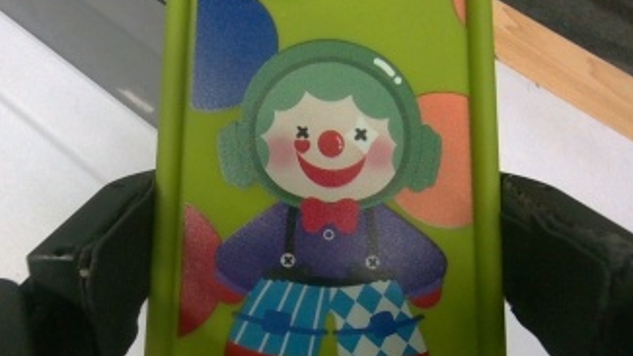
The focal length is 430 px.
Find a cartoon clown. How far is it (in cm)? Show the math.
Position in the image: (328, 267)
Opposite edges: (328, 342), (334, 41)
Apparent size = sqrt((334 - 328)^2 + (342 - 41)^2) = 301 px
Actual size: about 5.9 cm
Distance = focal length * actual size / apparent size = 430 * 5.9 / 301 = 8.4 cm
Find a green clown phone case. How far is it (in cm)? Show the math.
Position in the image: (324, 302)
Opposite edges: (158, 175), (497, 175)
Apparent size = 497 - 158 = 339 px
Actual size: about 6.6 cm
Distance = focal length * actual size / apparent size = 430 * 6.6 / 339 = 8.4 cm
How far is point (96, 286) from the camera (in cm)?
6.2
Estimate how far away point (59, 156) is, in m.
0.21
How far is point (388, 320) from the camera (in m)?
0.08
